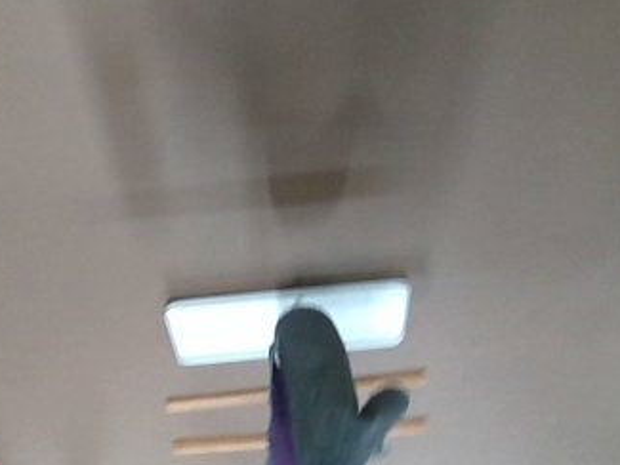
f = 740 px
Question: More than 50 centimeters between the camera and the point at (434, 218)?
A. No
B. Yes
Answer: B

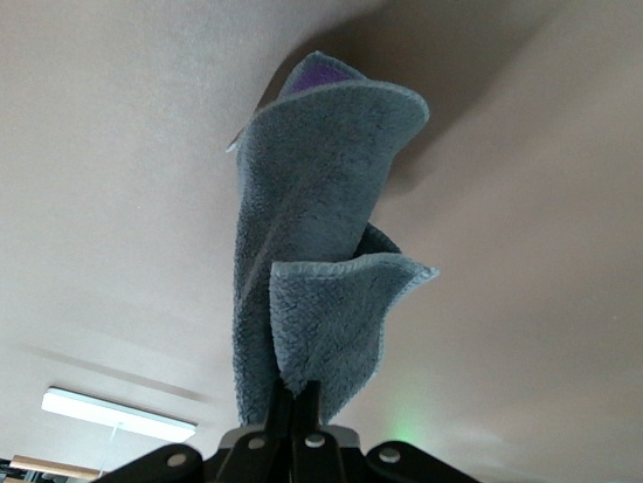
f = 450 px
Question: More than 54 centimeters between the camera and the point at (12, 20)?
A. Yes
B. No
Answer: B

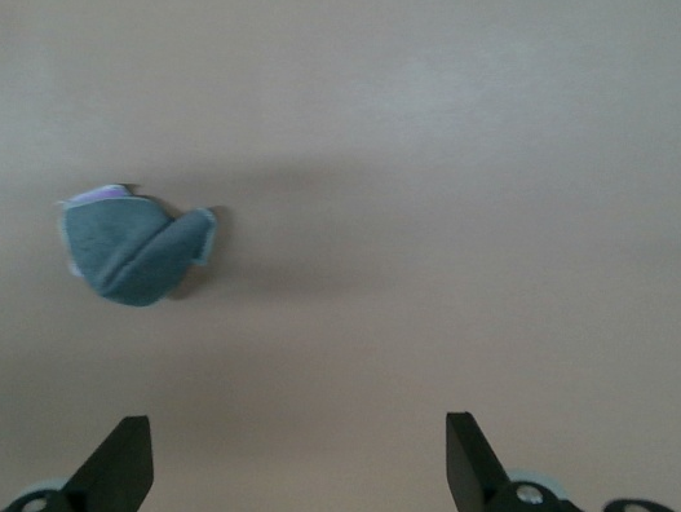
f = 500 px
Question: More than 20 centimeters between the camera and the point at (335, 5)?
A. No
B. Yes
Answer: B

